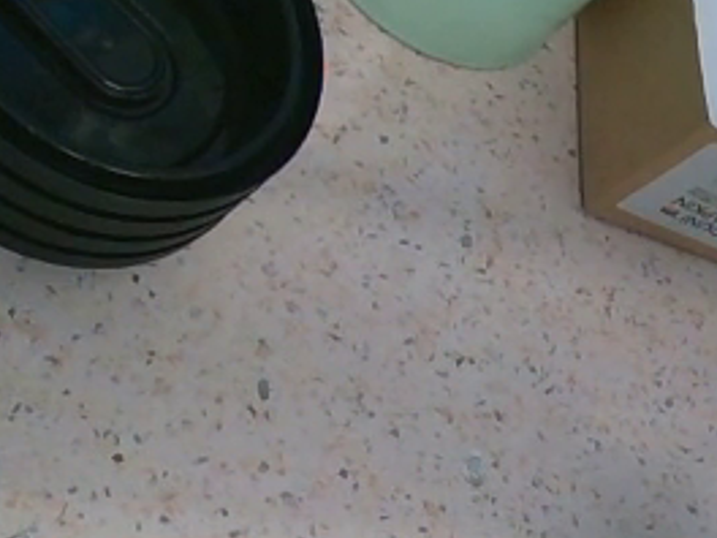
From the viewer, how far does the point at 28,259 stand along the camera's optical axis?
25.6 centimetres

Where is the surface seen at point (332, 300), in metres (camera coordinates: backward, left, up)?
(-0.290, 0.007, -0.009)

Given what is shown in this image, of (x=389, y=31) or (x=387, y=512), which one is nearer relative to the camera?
(x=387, y=512)

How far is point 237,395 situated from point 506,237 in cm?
10.7

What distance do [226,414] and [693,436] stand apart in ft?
0.52

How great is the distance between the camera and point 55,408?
0.24 meters

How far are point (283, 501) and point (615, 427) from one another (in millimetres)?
115

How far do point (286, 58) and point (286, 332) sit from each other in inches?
2.81

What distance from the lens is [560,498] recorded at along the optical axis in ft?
0.98

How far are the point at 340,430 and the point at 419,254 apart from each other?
62 mm

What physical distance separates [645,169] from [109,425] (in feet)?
0.59

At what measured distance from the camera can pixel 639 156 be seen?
1.081 ft

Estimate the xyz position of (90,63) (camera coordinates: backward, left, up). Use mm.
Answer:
(-238, 57, 43)

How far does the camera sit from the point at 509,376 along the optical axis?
1.011ft

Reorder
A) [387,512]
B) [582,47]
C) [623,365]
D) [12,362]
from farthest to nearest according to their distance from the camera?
[582,47]
[623,365]
[387,512]
[12,362]

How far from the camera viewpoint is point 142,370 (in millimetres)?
258

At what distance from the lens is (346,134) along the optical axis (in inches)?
12.44

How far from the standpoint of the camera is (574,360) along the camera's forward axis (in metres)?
0.32

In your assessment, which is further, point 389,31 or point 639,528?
point 389,31

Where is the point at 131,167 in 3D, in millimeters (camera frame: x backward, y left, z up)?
(-218, 44, 20)

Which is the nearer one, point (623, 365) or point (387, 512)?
point (387, 512)

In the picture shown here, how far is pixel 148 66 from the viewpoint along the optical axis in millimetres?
246

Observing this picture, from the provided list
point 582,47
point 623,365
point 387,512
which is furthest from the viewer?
point 582,47
